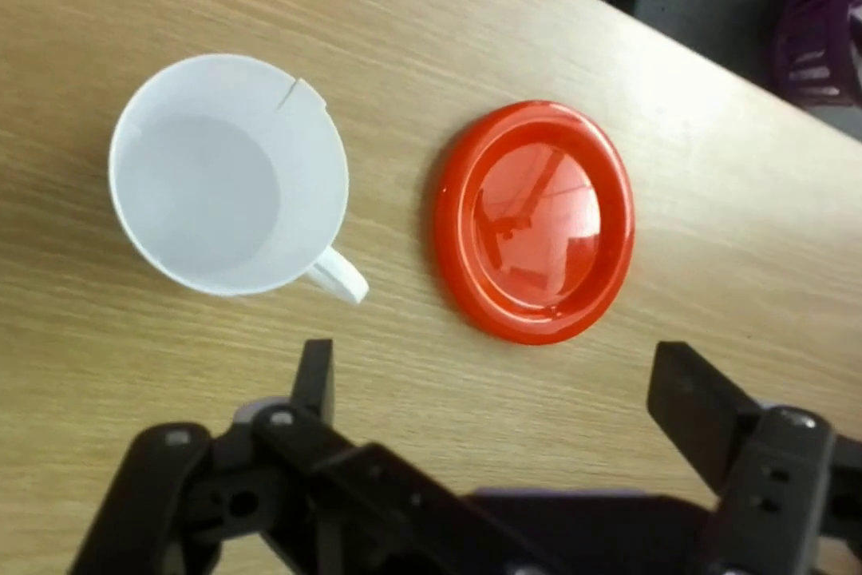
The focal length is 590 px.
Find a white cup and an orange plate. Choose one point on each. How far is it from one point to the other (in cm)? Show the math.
White cup: at (229, 164), depth ≈ 24.8 cm
Orange plate: at (534, 224), depth ≈ 32.7 cm
Offset in the image plane ≈ 15.0 cm
Depth offset = 32.7 - 24.8 = 7.9 cm
Total distance = sqrt(offset in the image plane^2 + depth offset^2) = sqrt(15.0^2 + 7.9^2) = 17.0 cm
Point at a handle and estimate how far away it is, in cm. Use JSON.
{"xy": [332, 272], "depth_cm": 20.3}
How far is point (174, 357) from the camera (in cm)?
25.0
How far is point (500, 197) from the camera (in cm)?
31.6
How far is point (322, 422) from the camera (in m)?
0.117
